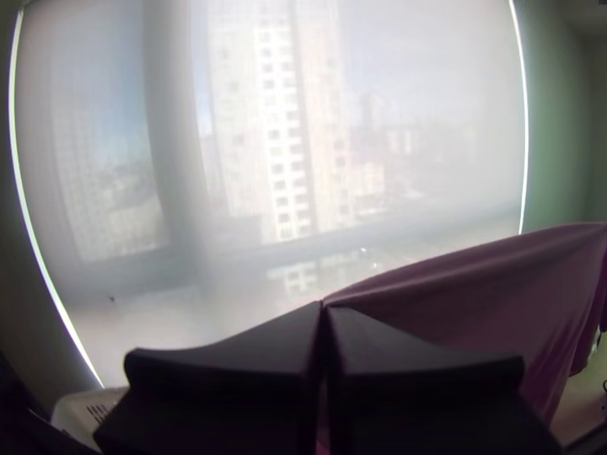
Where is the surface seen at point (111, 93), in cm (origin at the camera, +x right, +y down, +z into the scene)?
(-52.7, -36.2, 60.3)

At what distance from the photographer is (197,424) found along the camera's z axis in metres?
0.04

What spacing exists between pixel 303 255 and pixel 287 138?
0.34m

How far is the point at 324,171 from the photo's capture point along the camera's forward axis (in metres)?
0.80

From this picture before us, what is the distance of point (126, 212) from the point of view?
0.70 meters

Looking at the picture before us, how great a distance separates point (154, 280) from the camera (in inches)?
30.24

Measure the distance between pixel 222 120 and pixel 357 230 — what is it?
1.632ft

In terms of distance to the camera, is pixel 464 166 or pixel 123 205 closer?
pixel 123 205

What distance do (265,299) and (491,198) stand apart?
0.91m

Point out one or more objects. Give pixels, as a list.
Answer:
- cloth [477, 295]

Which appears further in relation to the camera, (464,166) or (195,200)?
(464,166)

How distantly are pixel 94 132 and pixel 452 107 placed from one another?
110.0 centimetres

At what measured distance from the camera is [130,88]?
614 millimetres

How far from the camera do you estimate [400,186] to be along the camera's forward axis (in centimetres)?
85.9

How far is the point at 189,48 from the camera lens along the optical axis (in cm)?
62.2

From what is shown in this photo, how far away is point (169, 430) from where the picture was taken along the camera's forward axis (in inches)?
1.40

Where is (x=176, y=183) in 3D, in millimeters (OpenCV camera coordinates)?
(-338, -118, 716)
